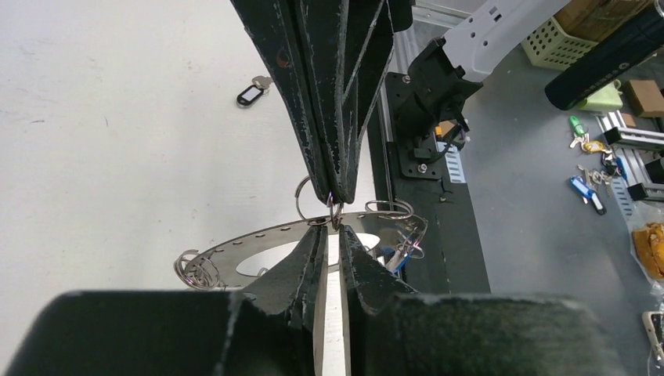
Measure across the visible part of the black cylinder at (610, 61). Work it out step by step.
Physical size: about 6.6 cm
Edge pixels: (598, 44), (620, 74)
Size in pixels = sqrt((620 - 598)^2 + (74 - 44)^2) = 37 px
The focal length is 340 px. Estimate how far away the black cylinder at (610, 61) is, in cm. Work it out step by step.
Distance = focal length * physical size / size in pixels = 340 * 6.6 / 37 = 60.6 cm
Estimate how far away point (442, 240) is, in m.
0.486
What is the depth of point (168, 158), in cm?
41.8
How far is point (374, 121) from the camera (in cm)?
54.0
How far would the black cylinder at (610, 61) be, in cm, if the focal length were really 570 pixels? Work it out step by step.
Distance = focal length * physical size / size in pixels = 570 * 6.6 / 37 = 101.7 cm
